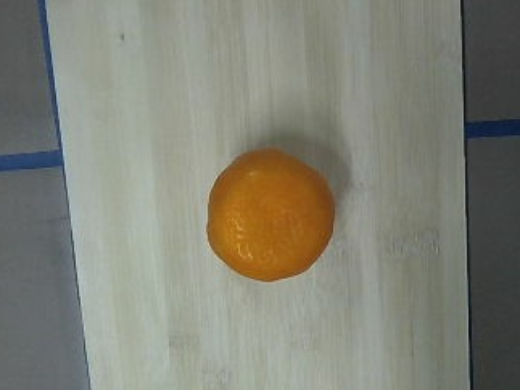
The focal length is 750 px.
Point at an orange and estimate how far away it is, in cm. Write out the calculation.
Location: (271, 213)
Edges: (215, 183), (324, 251)
Size in pixels = √((324 − 215)² + (251 − 183)²) = 128 px
Physical size ≈ 6.9 cm
Depth = focal length × physical size / size in pixels = 750 × 6.9 / 128 = 40.4 cm
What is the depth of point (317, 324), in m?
0.474
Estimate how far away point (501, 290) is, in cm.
47.7
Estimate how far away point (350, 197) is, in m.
0.460
